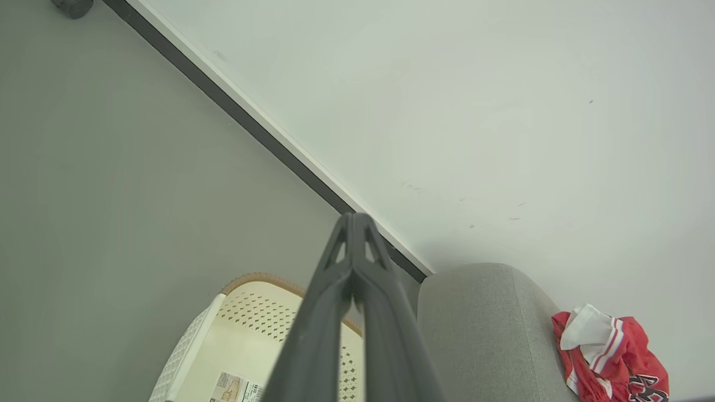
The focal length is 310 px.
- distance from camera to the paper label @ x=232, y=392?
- 457 mm
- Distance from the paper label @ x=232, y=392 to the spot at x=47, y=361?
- 242 mm
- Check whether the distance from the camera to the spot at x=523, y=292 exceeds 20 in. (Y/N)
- Y
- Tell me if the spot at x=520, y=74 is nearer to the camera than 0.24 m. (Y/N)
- N
